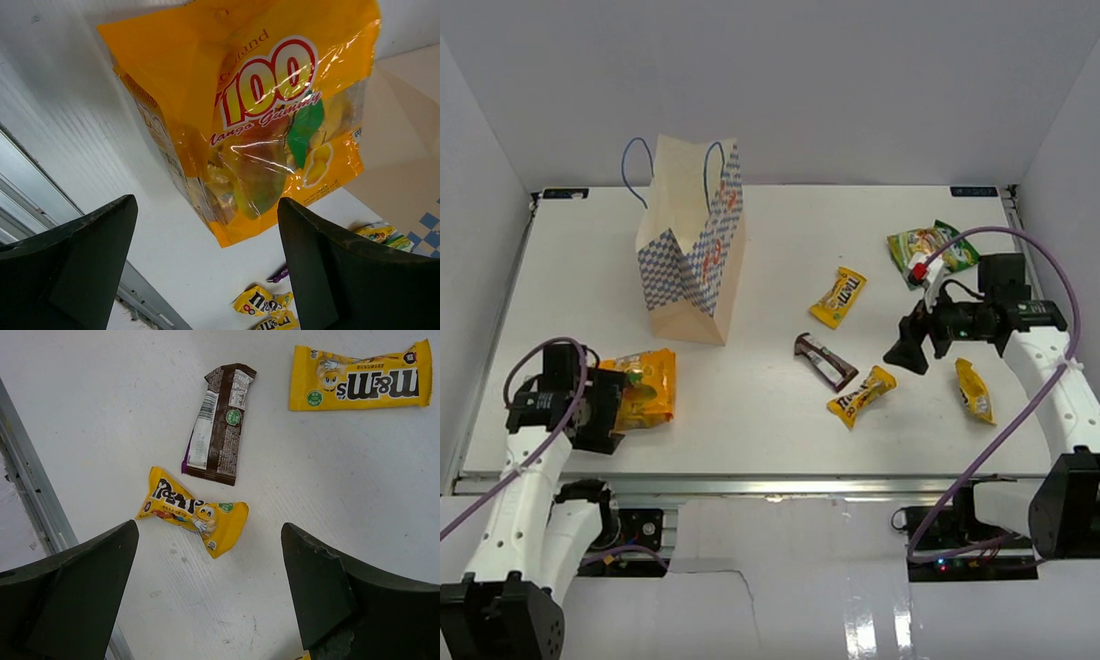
L/R of the orange pouch seen at column 254, row 117 w.r.t. gripper	right
the orange pouch seen at column 254, row 117 depth from viewpoint	13.1 cm
